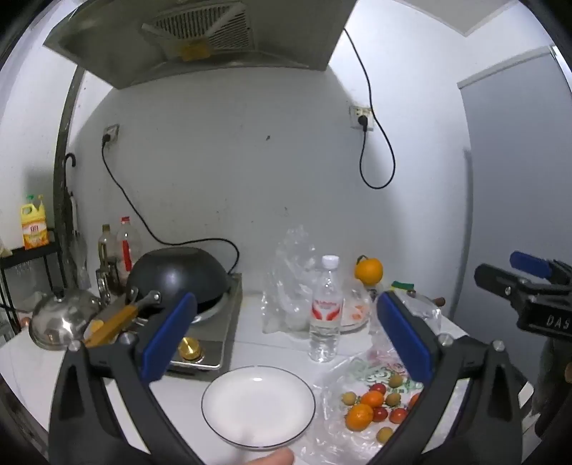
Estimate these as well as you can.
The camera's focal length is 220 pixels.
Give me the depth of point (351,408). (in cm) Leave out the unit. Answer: 23.1
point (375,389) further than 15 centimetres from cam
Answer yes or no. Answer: Yes
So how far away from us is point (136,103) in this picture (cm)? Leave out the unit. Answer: 52.3
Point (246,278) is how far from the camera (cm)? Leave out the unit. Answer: 62.9
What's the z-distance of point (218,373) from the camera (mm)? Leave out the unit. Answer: 367
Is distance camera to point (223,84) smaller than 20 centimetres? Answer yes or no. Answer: No
